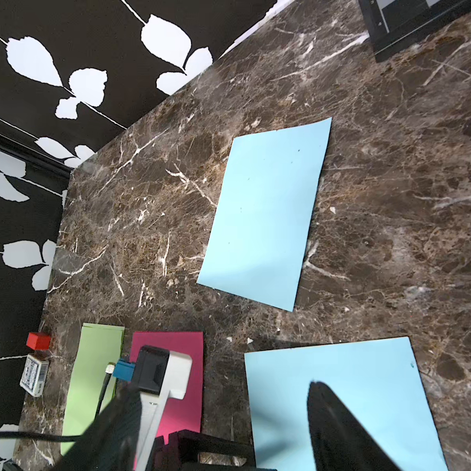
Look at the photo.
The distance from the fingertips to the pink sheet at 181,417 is twenty-nine centimetres.
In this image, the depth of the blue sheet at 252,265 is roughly thirty-two centimetres.
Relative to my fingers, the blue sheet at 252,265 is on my right.
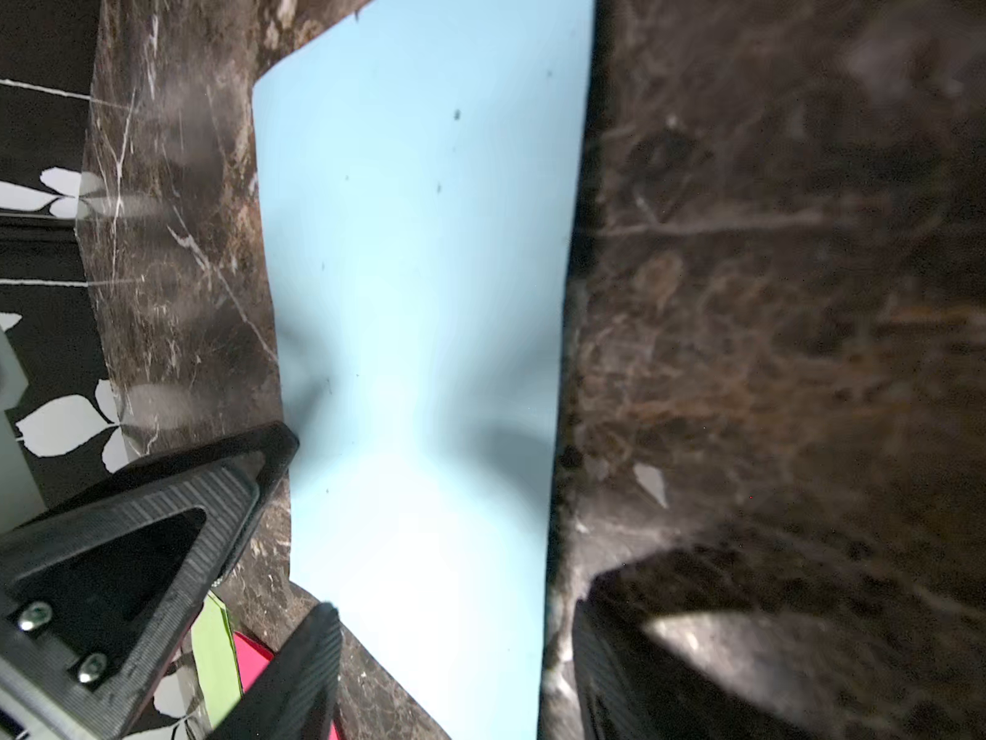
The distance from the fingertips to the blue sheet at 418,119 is eleven centimetres.
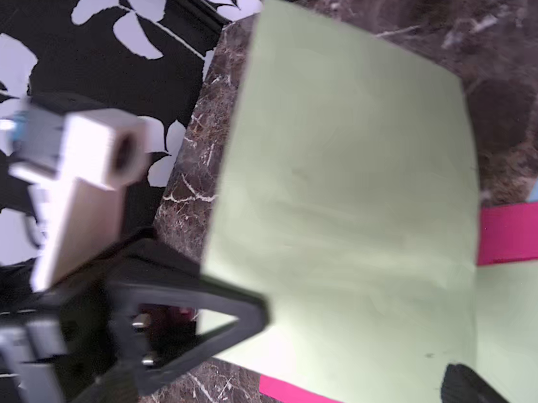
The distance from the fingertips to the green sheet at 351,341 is seven centimetres.
